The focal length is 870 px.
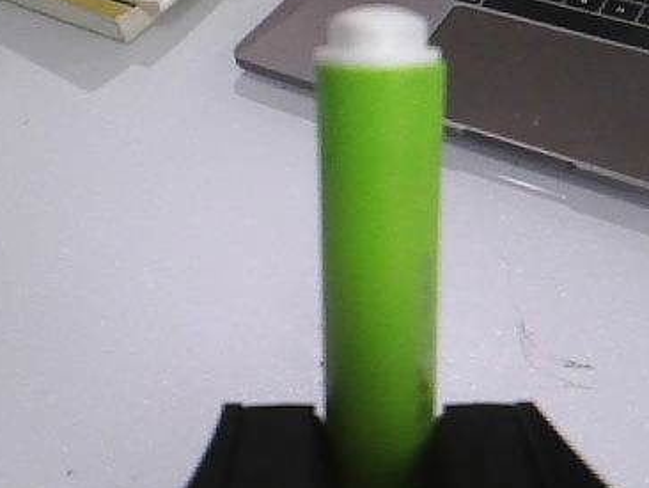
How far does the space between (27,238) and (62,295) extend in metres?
0.038

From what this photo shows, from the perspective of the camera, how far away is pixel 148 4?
1.470ft

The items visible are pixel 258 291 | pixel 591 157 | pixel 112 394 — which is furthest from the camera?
pixel 591 157

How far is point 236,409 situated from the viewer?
0.368ft

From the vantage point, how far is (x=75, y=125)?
417 millimetres

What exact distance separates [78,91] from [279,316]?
0.579 ft

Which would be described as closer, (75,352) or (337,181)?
(337,181)

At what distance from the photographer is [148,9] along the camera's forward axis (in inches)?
17.84

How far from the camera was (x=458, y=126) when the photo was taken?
1.262ft

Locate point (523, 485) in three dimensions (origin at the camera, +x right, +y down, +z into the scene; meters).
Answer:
(0.022, 0.027, 0.096)

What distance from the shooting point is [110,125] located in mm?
415

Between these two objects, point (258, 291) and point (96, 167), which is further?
point (96, 167)

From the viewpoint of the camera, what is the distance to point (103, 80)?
438mm

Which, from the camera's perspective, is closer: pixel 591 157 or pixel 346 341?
pixel 346 341

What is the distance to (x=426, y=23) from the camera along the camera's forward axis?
432 mm

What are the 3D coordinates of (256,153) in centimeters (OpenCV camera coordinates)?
(-3.1, -4.1, 39.6)

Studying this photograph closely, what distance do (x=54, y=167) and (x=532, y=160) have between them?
0.213 meters

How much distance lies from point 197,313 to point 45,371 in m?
0.058

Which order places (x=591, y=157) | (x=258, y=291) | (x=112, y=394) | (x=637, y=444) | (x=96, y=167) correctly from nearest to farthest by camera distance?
(x=637, y=444)
(x=112, y=394)
(x=258, y=291)
(x=591, y=157)
(x=96, y=167)

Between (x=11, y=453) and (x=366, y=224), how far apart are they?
242 millimetres

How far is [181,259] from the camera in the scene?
35.5cm

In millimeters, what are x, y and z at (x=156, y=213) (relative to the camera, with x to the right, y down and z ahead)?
(-71, -13, 374)

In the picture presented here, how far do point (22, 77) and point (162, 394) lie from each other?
0.210m
